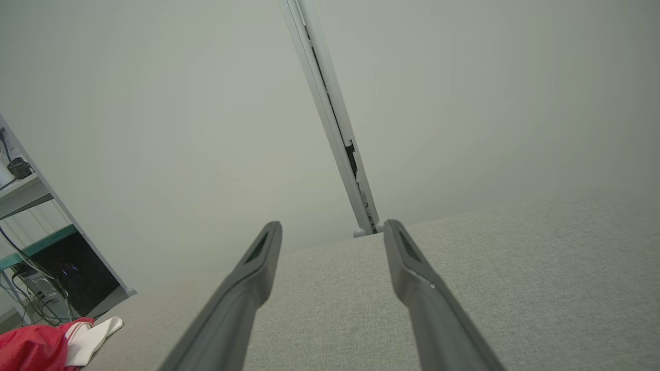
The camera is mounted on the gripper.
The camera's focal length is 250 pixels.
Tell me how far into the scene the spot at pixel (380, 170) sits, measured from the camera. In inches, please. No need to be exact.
28 inches
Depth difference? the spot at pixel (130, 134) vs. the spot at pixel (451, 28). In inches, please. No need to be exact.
7 inches
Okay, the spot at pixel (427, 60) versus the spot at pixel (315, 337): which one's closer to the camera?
The spot at pixel (315, 337)
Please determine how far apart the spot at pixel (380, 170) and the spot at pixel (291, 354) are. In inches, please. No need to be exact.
20 inches
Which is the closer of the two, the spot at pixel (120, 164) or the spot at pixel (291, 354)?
The spot at pixel (291, 354)
